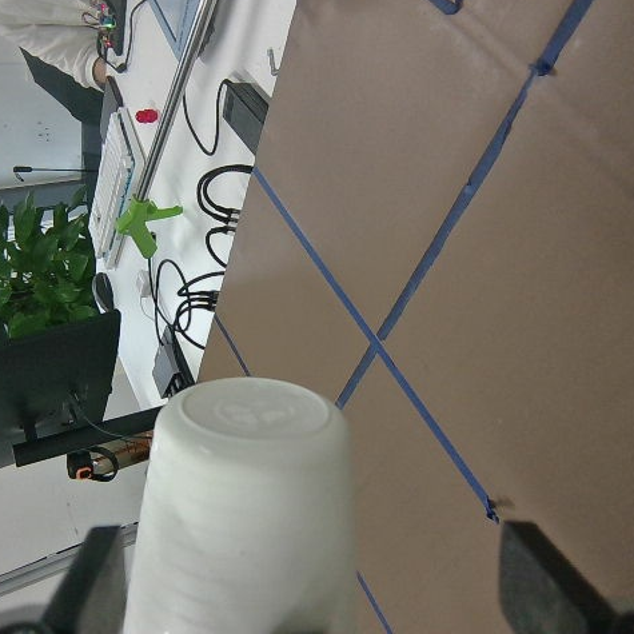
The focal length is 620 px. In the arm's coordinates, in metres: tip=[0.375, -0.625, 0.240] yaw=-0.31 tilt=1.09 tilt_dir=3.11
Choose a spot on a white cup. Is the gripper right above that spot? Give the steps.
White cup: pixel (246, 546)
Going straight down, the gripper lands at: (307, 537)
Offset right in the image ≈ -0.007 m
Offset up in the image ≈ -0.002 m
Image right, in the arm's axes = (cos(yaw), sin(yaw)) = (cos(-0.31), sin(-0.31)) = (0.952, -0.305)
Image up, in the arm's axes = (-sin(yaw), cos(yaw)) = (0.305, 0.952)
Move = offset right × image right + offset up × image up = -0.007 × (0.952, -0.305) + (-0.002) × (0.305, 0.952) = (-0.007, 0.000) m
New position = tip + move = (0.375, -0.625) + (-0.007, 0.000) = (0.368, -0.625) m
Length of the move = √((-0.007)² + 0.000²) = 0.007 m
Lined up (within 0.02 m)? 0.007 < 0.02, so yes
